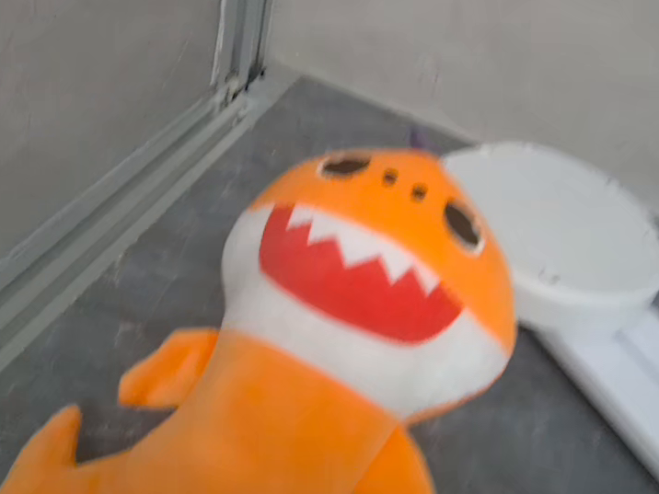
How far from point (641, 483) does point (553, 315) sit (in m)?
0.075

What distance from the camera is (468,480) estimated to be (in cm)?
27.2

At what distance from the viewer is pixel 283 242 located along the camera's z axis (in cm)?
23.5

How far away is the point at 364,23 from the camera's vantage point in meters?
0.505

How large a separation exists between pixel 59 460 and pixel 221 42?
0.378m

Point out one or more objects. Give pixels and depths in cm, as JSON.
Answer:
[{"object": "white stand", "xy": [589, 242], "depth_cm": 32.2}]

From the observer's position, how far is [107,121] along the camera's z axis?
41.1 cm

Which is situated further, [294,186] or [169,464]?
[294,186]

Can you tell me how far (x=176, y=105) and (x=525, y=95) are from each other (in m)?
0.274

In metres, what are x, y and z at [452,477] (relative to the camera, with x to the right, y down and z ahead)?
(0.051, 0.090, 0.271)

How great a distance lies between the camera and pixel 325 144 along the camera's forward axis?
1.443ft

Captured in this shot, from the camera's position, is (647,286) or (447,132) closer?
(647,286)

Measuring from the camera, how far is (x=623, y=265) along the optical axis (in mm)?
315

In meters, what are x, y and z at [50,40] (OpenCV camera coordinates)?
(-0.160, -0.112, 0.337)

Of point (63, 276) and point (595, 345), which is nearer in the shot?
point (595, 345)

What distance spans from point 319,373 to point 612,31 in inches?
13.84

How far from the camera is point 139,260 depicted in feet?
1.053

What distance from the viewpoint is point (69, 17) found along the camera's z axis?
344 mm
